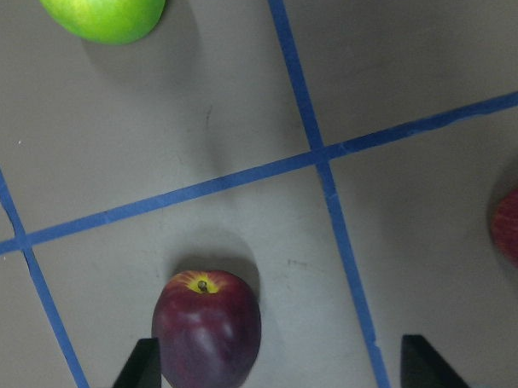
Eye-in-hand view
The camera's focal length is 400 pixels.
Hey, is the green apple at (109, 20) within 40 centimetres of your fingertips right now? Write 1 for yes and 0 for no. 1
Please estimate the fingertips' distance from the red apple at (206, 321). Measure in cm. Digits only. 9.0
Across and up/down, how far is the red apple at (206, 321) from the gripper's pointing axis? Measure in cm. left 3.8; down 2.3
